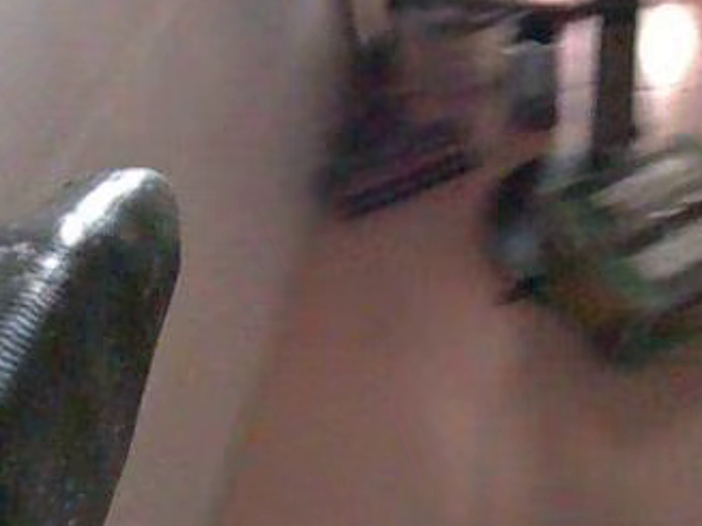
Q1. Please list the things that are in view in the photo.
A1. In view are a dark gripper finger, a pale surface, a reddish-brown floor, a blurred greenish object with pale patches, some blurred dark items and a bright light.

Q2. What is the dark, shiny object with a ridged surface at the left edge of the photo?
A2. It appears to be a finger of the gripper that is carrying the camera.

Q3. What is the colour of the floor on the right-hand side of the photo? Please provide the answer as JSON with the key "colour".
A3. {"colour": "reddish brown"}

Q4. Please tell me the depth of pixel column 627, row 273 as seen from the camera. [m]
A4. 0.870 meters.

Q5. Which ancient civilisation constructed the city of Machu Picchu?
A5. The Inca civilisation

